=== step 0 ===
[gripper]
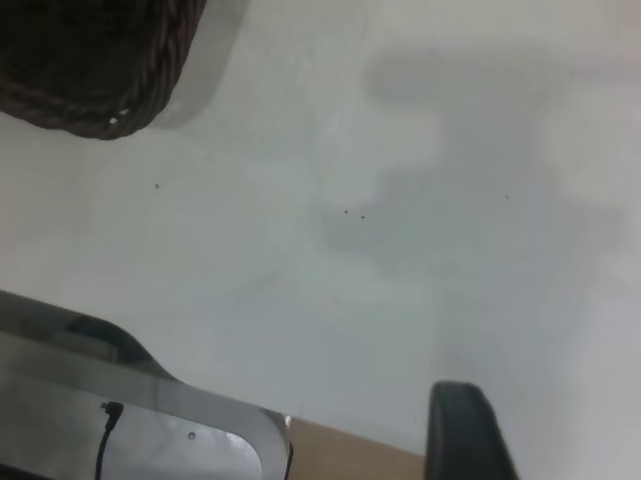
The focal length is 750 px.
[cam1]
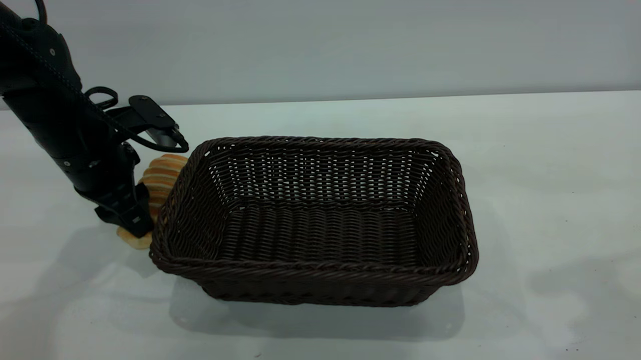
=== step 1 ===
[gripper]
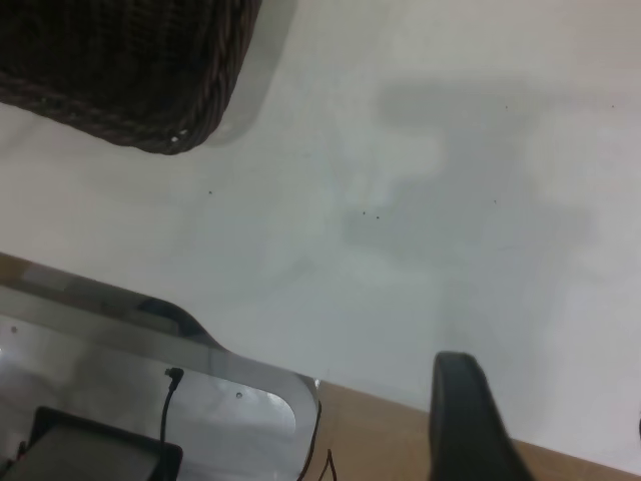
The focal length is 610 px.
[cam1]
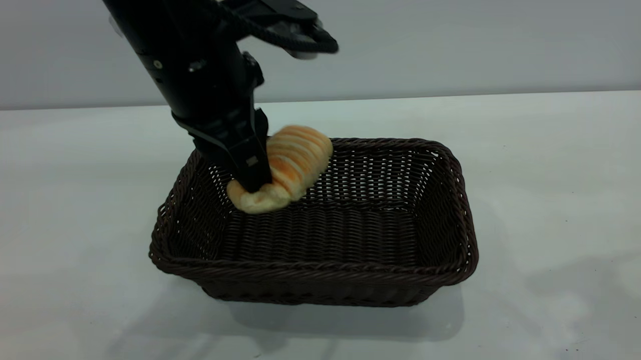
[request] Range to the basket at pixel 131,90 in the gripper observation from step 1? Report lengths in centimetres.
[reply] about 35.5 cm
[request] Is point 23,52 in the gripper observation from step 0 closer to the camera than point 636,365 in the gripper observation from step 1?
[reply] yes
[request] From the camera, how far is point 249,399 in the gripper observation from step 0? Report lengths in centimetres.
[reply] about 44.1 cm
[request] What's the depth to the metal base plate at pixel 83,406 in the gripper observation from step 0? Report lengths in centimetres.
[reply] about 77.4 cm
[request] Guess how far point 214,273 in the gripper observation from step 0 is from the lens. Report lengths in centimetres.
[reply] about 42.7 cm
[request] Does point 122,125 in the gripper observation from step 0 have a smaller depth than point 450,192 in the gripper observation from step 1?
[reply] yes
